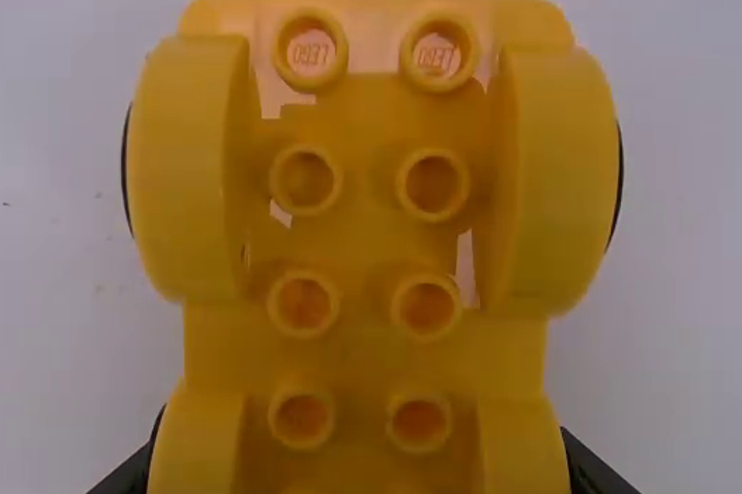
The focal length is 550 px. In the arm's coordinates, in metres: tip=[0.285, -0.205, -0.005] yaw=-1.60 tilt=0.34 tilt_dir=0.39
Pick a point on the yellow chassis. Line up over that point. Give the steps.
Yellow chassis: pixel (369, 251)
Where the gripper would land: (355, 462)
Offset right in the picture ≈ 0.004 m
Offset up in the picture ≈ 0.038 m
Picture right, in the arm's axes = (cos(yaw), sin(yaw)) = (cos(-1.60), sin(-1.60)) = (-0.029, -1.000)
Picture up, in the arm's axes = (-sin(yaw), cos(yaw)) = (1.000, -0.029)
Move = offset right · picture right + offset up · picture up = 0.004 · (-0.029, -1.000) + 0.038 · (1.000, -0.029) = (0.038, -0.005) m
New position = tip + move = (0.285, -0.205) + (0.038, -0.005) = (0.323, -0.210) m
Distance to move = √(0.038² + (-0.005)²) = 0.038 m
Lined up before moving (within 0.02 m)? 0.038 ≥ 0.02, so no
